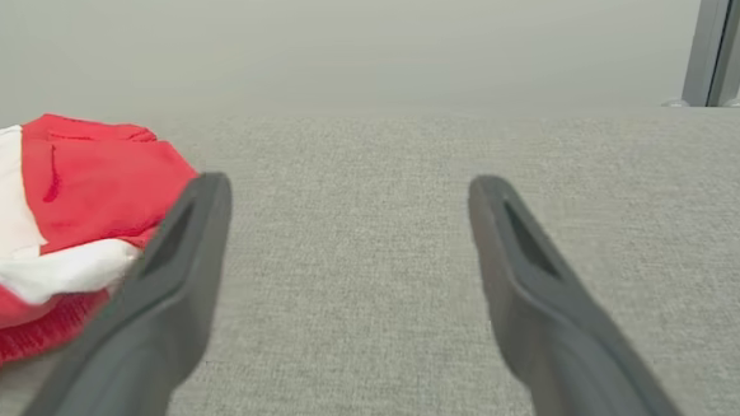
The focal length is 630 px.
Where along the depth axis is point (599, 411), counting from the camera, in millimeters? 68 millimeters
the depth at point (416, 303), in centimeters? 27.8 centimeters
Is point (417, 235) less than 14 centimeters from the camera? no
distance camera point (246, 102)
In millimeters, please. 815 millimeters
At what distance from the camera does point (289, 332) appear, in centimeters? 26.9 centimeters
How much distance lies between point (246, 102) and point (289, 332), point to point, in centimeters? 59.3 centimeters
